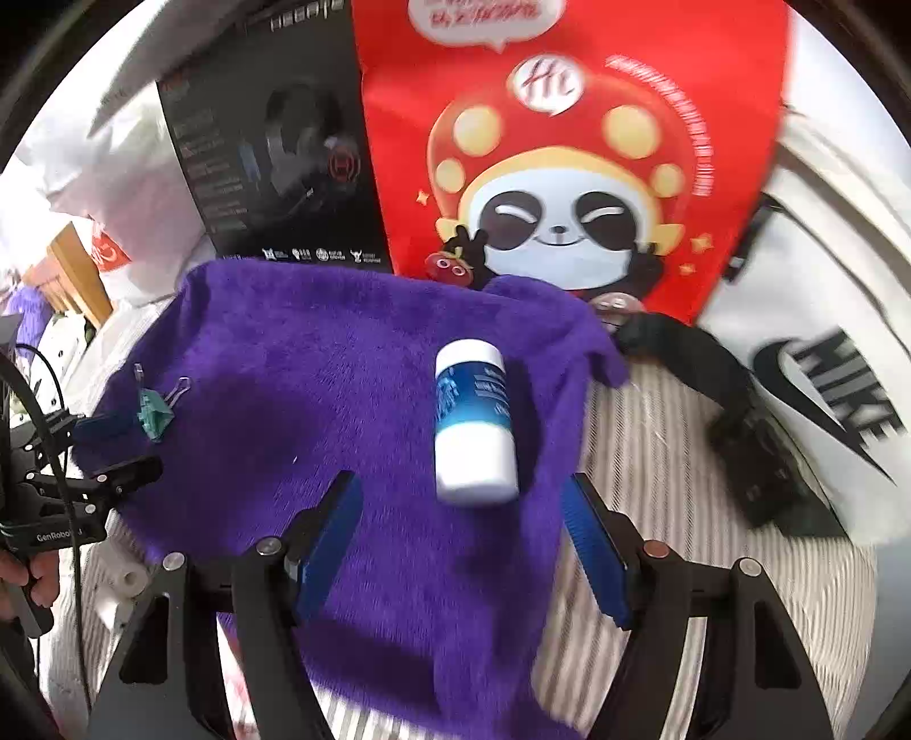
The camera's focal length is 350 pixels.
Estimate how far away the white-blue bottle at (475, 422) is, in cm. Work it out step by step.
Actual size ≈ 3.5 cm
Opposite edges: (435, 426), (510, 419)
Apparent size = √((510 - 435)² + (426 - 419)²) = 75 px
Distance from the camera = focal length × actual size / apparent size = 350 × 3.5 / 75 = 16.3 cm
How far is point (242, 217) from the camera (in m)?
0.240
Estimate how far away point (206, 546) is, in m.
0.145
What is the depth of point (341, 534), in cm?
8.9
